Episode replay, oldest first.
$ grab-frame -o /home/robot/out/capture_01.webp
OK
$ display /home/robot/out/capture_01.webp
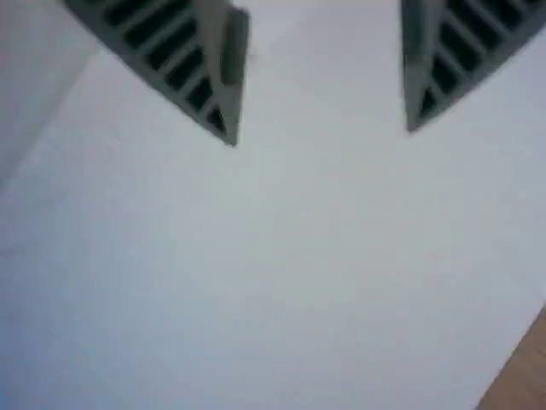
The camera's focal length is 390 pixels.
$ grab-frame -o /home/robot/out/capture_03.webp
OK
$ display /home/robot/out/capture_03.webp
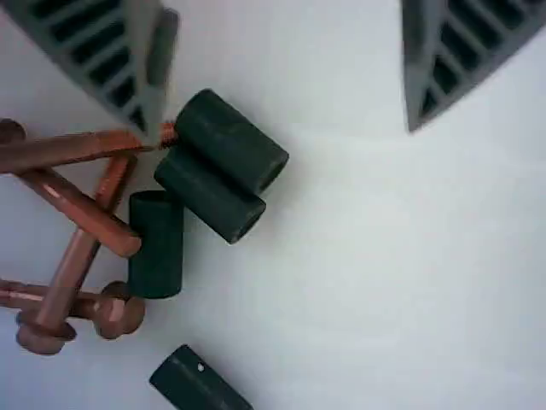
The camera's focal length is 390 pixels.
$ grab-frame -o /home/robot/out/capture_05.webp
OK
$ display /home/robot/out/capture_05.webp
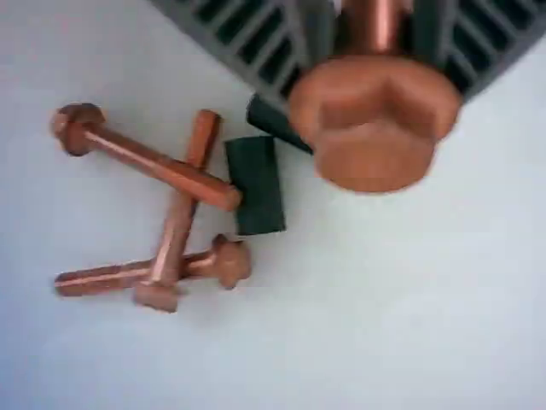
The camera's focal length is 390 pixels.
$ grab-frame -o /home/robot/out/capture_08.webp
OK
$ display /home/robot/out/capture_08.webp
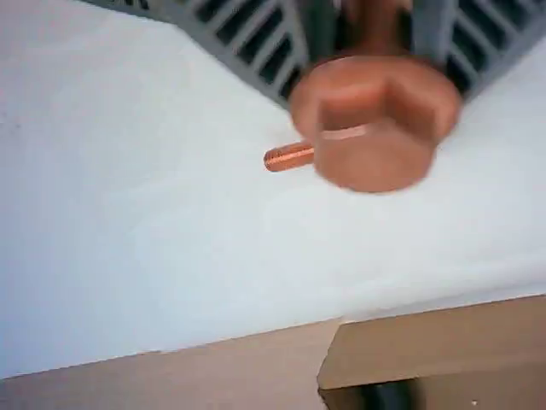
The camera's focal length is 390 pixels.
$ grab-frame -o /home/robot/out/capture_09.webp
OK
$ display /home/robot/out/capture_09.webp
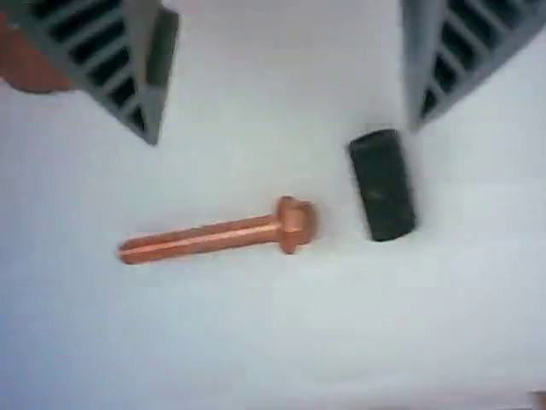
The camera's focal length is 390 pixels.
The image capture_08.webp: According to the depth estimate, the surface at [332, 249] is 0.231 m from the camera.
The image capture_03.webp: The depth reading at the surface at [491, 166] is 0.180 m.
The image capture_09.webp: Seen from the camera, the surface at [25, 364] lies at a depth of 0.214 m.
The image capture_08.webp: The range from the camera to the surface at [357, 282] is 0.231 m.
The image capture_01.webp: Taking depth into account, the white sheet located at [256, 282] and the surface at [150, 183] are 0.072 m apart.
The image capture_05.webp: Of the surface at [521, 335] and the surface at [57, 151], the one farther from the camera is the surface at [521, 335].
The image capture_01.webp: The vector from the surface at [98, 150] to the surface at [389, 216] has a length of 0.146 m.
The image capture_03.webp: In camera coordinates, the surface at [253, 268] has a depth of 0.190 m.
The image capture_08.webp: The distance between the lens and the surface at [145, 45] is 0.226 m.
